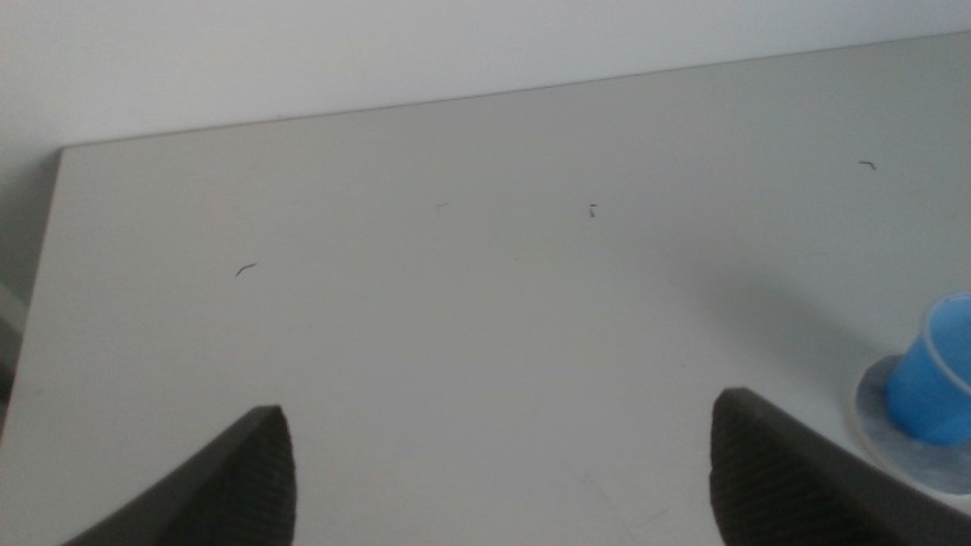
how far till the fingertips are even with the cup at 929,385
21.3 centimeters
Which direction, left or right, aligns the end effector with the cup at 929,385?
right
